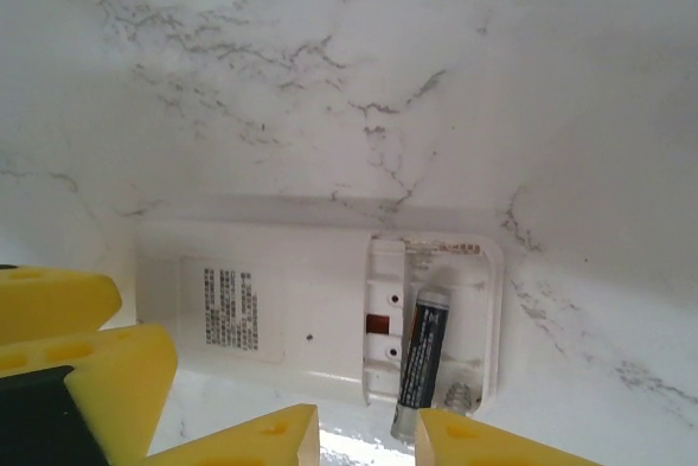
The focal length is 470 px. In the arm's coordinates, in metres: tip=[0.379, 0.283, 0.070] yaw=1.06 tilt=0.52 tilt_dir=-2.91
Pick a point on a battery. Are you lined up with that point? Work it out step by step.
Battery: at (422, 358)
Where the gripper would land: (422, 368)
Error right in the image ~ 0.001 m
Error up in the image ~ 0.003 m
Image right, in the arm's axes = (cos(yaw), sin(yaw)) = (cos(1.06), sin(1.06)) = (0.489, 0.872)
Image up, in the arm's axes = (-sin(yaw), cos(yaw)) = (-0.872, 0.489)
Move = error right * image right + error up * image up = 0.001 * (0.489, 0.872) + 0.003 * (-0.872, 0.489) = (-0.002, 0.002) m
Goal = tip + move = (0.379, 0.283) + (-0.002, 0.002) = (0.377, 0.285) m
Length of the move = sqrt((-0.002)**2 + 0.002**2) = 0.003 m
Lined up (within 0.02 m)? 0.003 < 0.02, so yes
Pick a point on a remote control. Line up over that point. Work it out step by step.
Remote control: at (282, 311)
Where the gripper would land: (422, 368)
Error right in the image ~ -0.042 m
Error up in the image ~ 0.014 m
Image right, in the arm's axes = (cos(yaw), sin(yaw)) = (cos(1.06), sin(1.06)) = (0.489, 0.872)
Image up, in the arm's axes = (-sin(yaw), cos(yaw)) = (-0.872, 0.489)
Move = error right * image right + error up * image up = -0.042 * (0.489, 0.872) + 0.014 * (-0.872, 0.489) = (-0.033, -0.030) m
Goal = tip + move = (0.379, 0.283) + (-0.033, -0.030) = (0.346, 0.253) m
Length of the move = sqrt((-0.033)**2 + (-0.030)**2) = 0.045 m
Lined up to begin with (within 0.02 m)? 0.045 >= 0.02, so no
